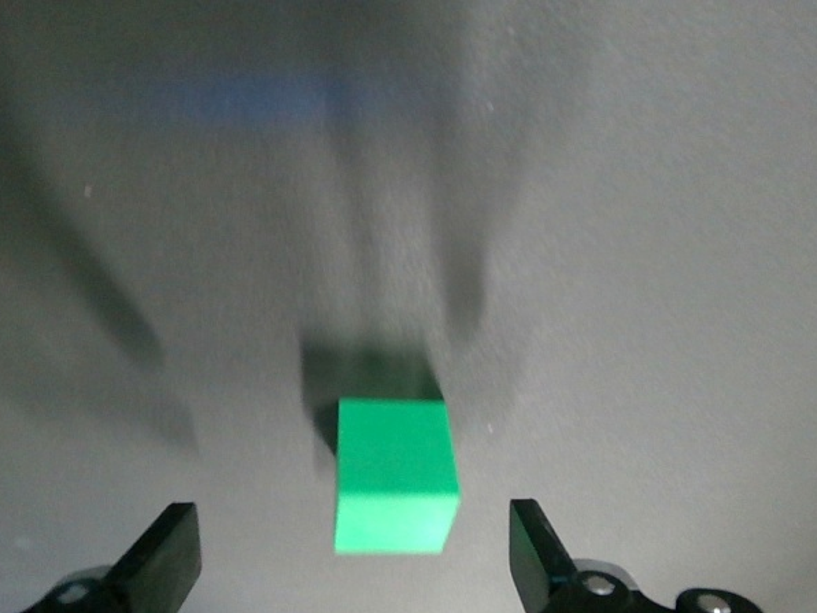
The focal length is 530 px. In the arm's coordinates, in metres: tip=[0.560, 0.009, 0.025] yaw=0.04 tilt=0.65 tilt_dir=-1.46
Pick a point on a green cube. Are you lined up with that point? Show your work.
Green cube: at (399, 493)
Spot straight below the gripper: (356, 535)
Gap right in the image ≈ 0.014 m
Gap up in the image ≈ 0.022 m
Image right, in the arm's axes = (cos(yaw), sin(yaw)) = (cos(0.04), sin(0.04)) = (0.999, 0.040)
Image up, in the arm's axes = (-sin(yaw), cos(yaw)) = (-0.040, 0.999)
Move = gap right × image right + gap up × image up = 0.014 × (0.999, 0.040) + 0.022 × (-0.040, 0.999) = (0.013, 0.023) m
New position = tip + move = (0.560, 0.009) + (0.013, 0.023) = (0.573, 0.032) m
Distance to move = √(0.013² + 0.023²) = 0.026 m
Lined up (within 0.02 m)? 0.026 ≥ 0.02, so no
